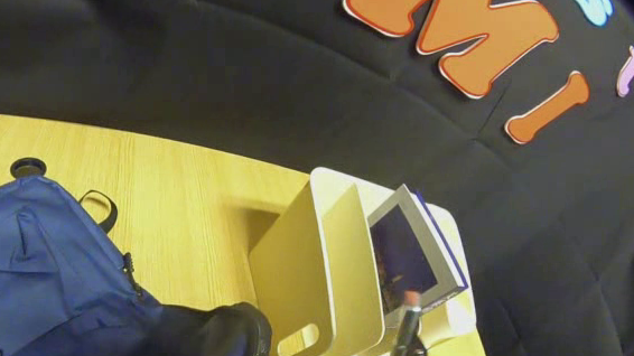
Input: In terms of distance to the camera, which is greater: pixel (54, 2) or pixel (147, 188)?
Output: Pixel (147, 188)
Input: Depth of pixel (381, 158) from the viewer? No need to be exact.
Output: 81 cm
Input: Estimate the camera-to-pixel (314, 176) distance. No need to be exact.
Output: 49 cm
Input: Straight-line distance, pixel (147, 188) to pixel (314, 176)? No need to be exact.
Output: 27 cm
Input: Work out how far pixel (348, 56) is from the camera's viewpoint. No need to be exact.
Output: 55 cm
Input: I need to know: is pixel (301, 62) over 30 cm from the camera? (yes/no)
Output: Yes
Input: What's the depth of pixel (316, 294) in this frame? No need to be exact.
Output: 40 cm
